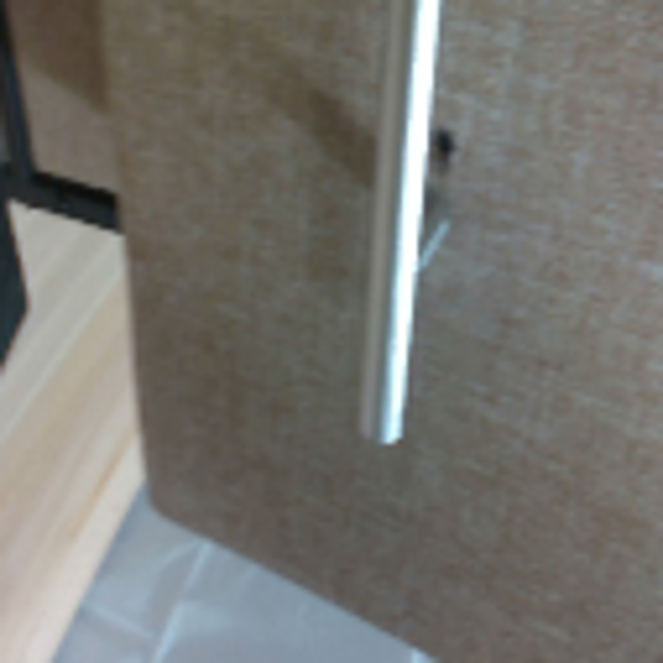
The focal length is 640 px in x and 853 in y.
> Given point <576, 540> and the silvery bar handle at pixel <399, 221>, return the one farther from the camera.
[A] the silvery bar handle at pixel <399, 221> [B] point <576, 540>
B
